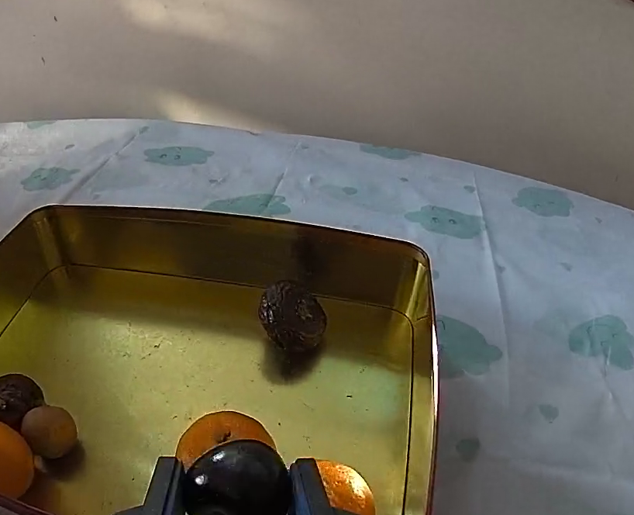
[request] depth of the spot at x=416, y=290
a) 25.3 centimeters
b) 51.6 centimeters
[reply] a
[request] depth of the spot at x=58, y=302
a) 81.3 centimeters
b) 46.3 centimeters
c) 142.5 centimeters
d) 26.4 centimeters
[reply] d
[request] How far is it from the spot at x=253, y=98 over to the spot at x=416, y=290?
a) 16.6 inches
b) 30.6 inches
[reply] a
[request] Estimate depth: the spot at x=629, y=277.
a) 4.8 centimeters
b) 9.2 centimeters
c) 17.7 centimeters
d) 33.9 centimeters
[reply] d
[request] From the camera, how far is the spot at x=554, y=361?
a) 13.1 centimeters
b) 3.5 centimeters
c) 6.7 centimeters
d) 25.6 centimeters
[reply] d
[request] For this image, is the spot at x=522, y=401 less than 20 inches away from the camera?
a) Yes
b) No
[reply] a
